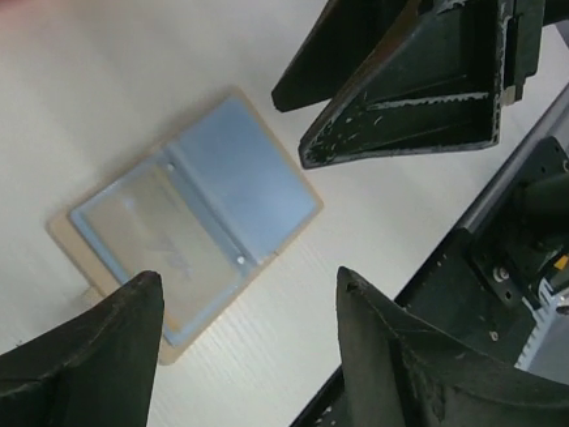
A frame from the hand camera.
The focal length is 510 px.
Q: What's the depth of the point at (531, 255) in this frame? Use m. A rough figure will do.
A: 0.47 m
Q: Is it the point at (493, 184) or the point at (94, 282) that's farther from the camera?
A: The point at (493, 184)
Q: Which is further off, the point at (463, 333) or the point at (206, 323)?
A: The point at (463, 333)
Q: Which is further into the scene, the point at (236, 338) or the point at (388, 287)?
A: The point at (388, 287)
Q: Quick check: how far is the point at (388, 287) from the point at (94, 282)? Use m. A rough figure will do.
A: 0.22 m
